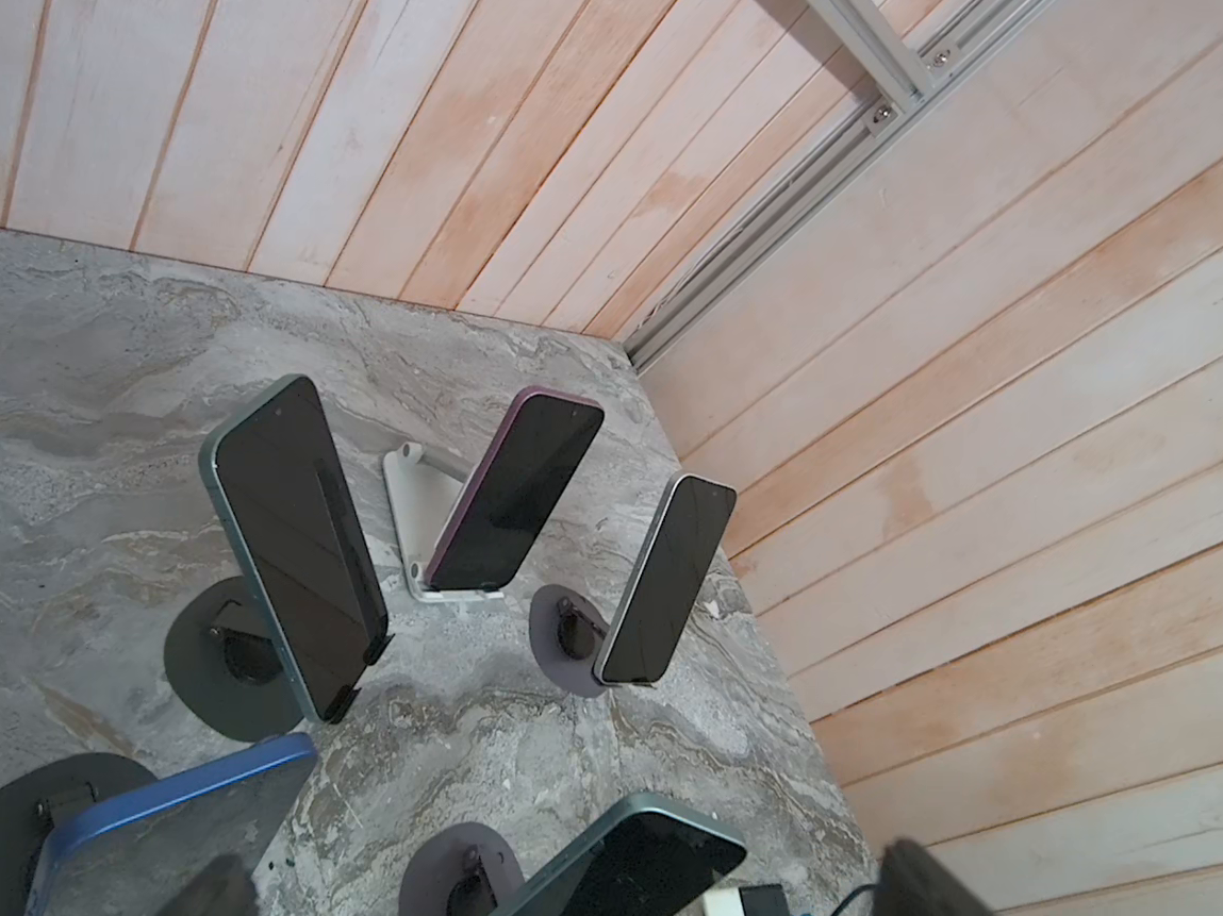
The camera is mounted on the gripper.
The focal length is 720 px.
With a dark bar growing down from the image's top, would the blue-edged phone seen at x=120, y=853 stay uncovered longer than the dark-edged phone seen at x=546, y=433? yes
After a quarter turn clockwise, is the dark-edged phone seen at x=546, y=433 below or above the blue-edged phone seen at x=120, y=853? below
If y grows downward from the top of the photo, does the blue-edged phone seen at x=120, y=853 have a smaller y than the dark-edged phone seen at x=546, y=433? no
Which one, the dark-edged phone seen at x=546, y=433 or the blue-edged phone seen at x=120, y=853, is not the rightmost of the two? the blue-edged phone
